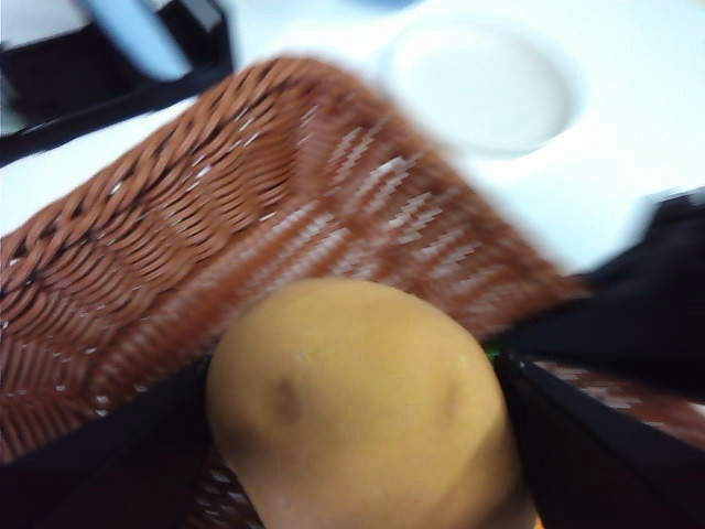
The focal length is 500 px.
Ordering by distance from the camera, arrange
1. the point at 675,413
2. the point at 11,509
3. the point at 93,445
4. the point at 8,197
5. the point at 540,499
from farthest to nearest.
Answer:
the point at 8,197 → the point at 675,413 → the point at 540,499 → the point at 93,445 → the point at 11,509

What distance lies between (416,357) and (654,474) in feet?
0.14

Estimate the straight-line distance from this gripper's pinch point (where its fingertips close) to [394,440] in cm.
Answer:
4.3

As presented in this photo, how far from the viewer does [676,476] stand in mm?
70

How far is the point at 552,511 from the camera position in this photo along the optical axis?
0.337ft

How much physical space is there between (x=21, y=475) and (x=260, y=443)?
0.04 m

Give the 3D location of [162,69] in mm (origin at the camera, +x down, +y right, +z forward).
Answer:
(-167, -170, 431)

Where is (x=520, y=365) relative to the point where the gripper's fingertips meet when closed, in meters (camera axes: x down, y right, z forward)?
(-0.003, 0.038, -0.015)

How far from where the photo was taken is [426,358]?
100 mm

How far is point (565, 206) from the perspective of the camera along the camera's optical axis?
0.48 m

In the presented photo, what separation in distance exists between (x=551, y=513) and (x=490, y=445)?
0.02 meters

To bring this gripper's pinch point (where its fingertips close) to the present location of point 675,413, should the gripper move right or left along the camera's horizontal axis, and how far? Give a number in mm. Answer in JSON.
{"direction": "right", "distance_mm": 142}

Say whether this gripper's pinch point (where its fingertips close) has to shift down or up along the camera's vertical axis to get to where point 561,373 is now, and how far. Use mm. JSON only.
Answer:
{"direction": "down", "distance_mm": 25}

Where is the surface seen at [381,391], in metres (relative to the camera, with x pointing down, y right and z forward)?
(0.024, 0.004, 0.093)

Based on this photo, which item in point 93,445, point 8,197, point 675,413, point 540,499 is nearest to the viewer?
point 93,445

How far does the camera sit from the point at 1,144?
1.343 feet

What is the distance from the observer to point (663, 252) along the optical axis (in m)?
0.19

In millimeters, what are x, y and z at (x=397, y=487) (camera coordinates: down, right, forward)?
(39, 6, 89)

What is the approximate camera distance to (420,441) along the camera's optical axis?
9.2 cm

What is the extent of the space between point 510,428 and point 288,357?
2.11 inches

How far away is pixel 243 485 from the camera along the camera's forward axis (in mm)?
99

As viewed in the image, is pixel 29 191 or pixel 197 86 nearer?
pixel 29 191

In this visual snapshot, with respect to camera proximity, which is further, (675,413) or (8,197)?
(8,197)

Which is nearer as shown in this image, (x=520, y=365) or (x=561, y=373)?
(x=520, y=365)

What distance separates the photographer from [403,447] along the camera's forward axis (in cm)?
9.1
